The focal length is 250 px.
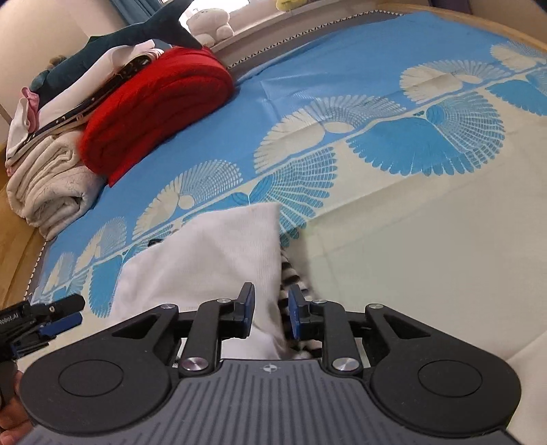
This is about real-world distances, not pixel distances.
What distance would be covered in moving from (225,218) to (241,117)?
44.1cm

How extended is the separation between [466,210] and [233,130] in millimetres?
497

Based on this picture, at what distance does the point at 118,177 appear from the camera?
30.86 inches

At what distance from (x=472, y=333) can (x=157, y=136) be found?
0.889 metres

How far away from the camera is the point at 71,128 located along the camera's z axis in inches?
27.50

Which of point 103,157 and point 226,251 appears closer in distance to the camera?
point 226,251

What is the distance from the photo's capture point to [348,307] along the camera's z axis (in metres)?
0.215

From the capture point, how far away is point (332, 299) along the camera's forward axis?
226 millimetres

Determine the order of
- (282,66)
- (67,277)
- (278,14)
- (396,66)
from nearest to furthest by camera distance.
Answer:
(396,66) < (67,277) < (282,66) < (278,14)

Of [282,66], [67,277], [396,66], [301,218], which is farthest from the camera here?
[282,66]

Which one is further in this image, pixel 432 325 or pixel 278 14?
pixel 278 14

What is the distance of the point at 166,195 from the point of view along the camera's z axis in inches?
20.43

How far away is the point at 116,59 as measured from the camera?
592 millimetres

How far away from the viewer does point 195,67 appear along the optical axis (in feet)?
2.021

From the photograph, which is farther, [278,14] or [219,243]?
[278,14]

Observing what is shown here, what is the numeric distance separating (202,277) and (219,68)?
2.305 ft

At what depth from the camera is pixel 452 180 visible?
0.759 ft

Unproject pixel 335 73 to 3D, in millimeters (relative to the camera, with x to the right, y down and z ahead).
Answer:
(150, -374, 514)

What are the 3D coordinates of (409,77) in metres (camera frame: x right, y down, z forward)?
(0.268, -0.300, 0.383)

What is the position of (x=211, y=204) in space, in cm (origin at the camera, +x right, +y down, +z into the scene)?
(-10.1, -4.5, 42.0)

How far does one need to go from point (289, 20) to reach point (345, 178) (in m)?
1.055

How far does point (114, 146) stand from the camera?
70.8 centimetres

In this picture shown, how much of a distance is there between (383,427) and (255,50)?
4.217ft
